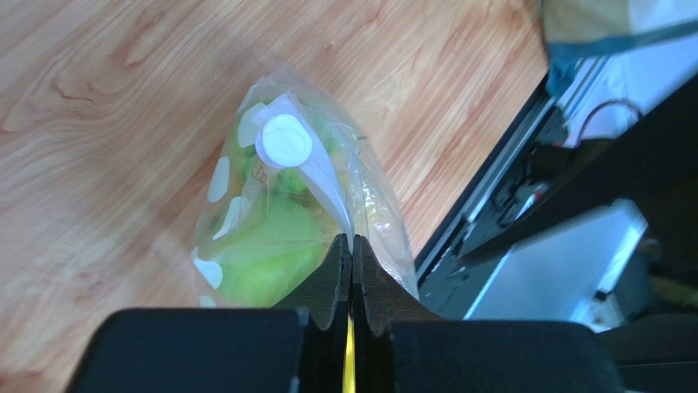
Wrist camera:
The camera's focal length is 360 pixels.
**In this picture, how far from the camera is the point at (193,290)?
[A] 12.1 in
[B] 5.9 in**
A

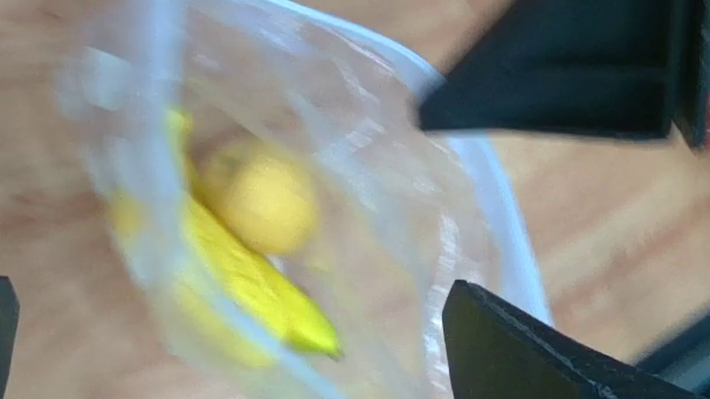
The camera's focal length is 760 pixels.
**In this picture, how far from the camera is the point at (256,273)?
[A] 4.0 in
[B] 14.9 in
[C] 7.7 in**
B

